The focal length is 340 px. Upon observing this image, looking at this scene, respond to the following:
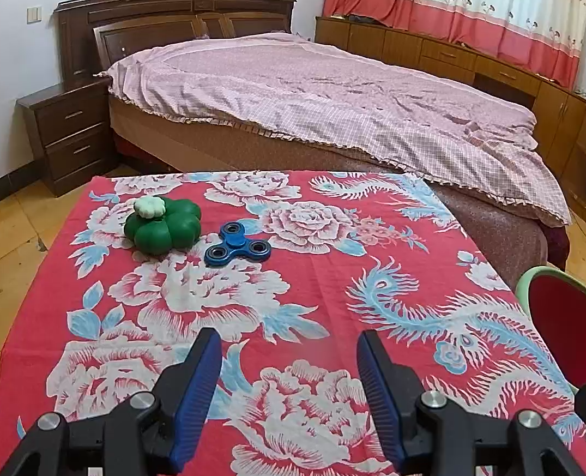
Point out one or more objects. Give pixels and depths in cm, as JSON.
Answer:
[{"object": "worktop", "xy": [324, 271], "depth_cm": 35.7}]

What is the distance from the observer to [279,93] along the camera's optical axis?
1.106m

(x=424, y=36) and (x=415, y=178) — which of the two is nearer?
(x=415, y=178)

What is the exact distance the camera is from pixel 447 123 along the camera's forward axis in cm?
106.1

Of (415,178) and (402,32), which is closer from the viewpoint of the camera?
(415,178)

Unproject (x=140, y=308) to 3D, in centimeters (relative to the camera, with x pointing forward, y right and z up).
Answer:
(29.4, -14.7, -6.7)

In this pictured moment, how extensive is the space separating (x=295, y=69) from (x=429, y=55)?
69.13 inches

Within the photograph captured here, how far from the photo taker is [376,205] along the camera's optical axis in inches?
18.57

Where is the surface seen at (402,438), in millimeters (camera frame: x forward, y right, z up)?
(69, 27, -49)

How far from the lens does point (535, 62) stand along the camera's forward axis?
2179 mm

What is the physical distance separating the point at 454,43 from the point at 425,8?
18.52 inches

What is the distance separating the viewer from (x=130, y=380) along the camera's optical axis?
23.4 cm

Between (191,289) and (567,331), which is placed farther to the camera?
(567,331)

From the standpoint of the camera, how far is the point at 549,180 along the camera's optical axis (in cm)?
70.6

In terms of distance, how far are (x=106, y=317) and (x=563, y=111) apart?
10.127 ft

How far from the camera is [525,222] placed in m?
0.684

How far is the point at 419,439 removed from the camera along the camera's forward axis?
0.222 feet

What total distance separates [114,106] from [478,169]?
154.0cm
